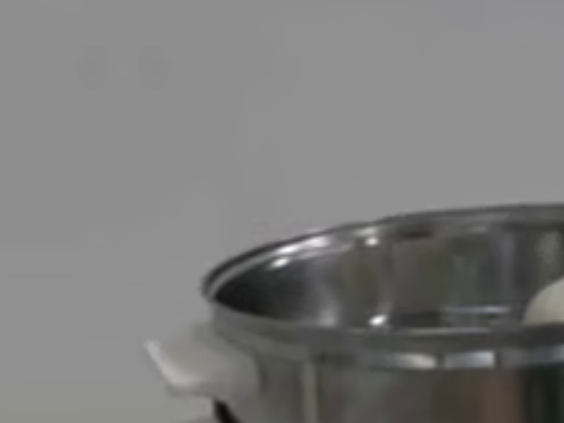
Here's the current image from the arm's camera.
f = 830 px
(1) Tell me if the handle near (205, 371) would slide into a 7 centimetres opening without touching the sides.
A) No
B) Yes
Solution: B
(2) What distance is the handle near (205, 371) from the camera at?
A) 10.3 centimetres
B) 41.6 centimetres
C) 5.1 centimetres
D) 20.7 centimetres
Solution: B
